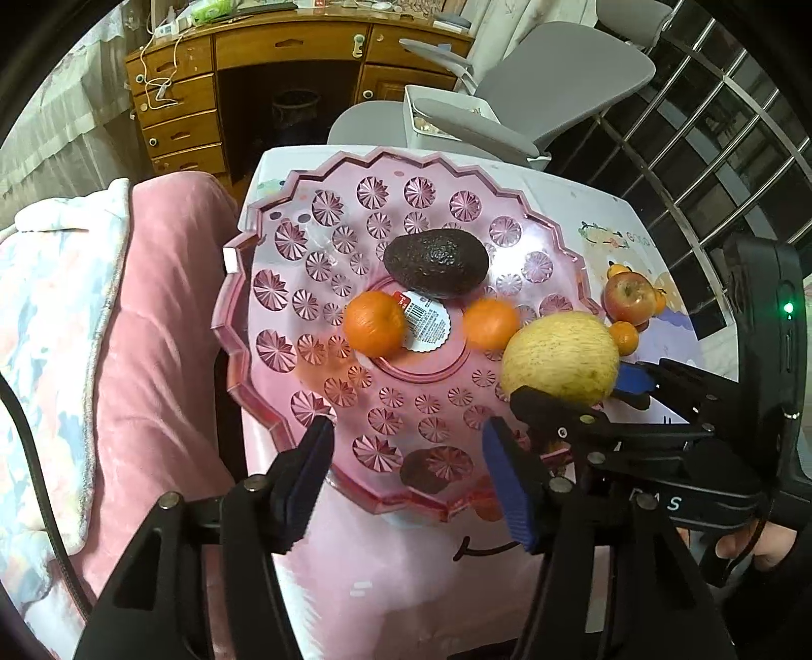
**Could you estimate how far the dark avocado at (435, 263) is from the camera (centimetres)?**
~22.0 cm

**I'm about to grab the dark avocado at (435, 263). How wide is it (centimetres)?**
~5.5 cm

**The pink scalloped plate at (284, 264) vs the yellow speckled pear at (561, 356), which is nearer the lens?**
the yellow speckled pear

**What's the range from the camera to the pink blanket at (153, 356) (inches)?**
~12.3 in

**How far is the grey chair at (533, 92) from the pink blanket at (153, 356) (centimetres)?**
~88.3 cm

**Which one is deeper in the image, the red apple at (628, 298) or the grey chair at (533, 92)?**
the grey chair

